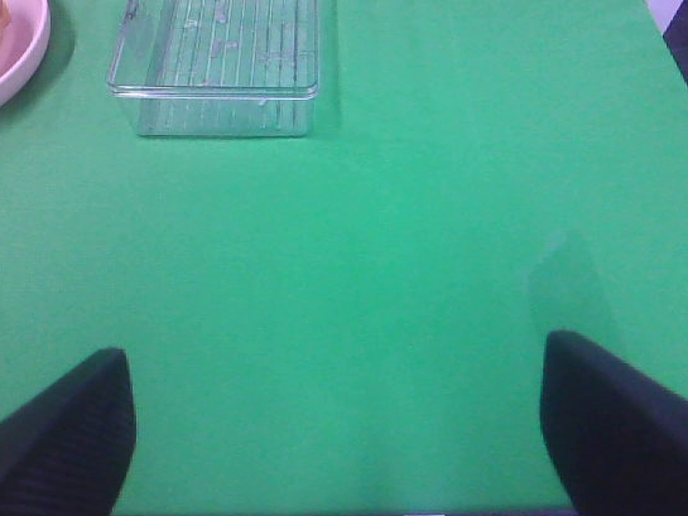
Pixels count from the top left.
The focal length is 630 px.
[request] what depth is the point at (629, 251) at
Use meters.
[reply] It's about 0.394 meters away.
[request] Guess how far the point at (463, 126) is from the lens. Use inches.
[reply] Looks like 17.4 inches.
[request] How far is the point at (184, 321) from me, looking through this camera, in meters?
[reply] 0.358 meters.
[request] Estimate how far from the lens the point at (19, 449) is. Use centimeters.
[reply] Its depth is about 8.3 centimeters.
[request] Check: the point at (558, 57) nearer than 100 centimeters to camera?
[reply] Yes.
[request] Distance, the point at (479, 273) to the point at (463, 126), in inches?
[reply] Roughly 4.6 inches in a straight line.
